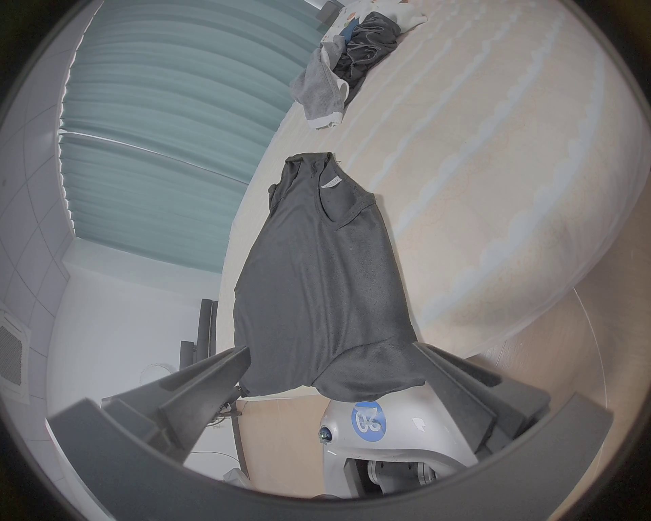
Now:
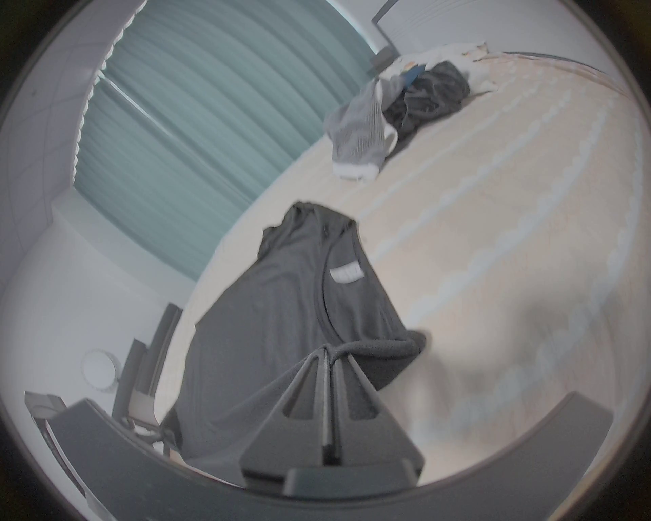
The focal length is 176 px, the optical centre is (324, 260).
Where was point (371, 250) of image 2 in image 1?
[345, 166]
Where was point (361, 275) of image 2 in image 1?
[341, 180]
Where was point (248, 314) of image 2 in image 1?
[275, 250]
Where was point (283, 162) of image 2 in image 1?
[267, 136]
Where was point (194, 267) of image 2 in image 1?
[215, 261]
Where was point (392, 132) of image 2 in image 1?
[343, 83]
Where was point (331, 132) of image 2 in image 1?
[298, 98]
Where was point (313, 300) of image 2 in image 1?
[316, 210]
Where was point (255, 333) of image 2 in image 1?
[284, 256]
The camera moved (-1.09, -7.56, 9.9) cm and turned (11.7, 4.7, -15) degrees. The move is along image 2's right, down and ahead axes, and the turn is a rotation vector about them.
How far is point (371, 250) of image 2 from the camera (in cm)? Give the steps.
In image 1: (345, 166)
Lens distortion: too large to triangulate
Depth by eye ≈ 19.2 cm
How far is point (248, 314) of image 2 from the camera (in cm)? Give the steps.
In image 1: (275, 250)
Lens distortion: too large to triangulate
Depth by eye ≈ 29.9 cm
